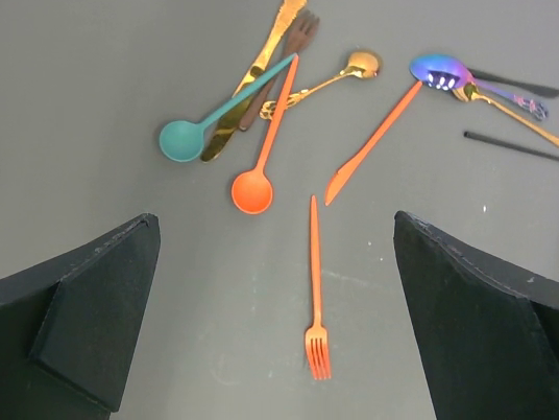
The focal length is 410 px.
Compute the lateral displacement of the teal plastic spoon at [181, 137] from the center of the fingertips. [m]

0.091 to the left

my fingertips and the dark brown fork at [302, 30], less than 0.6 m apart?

yep

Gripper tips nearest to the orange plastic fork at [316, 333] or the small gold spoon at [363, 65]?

orange plastic fork

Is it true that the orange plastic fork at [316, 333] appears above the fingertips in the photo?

nope

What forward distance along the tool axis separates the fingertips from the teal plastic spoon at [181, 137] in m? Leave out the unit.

0.199

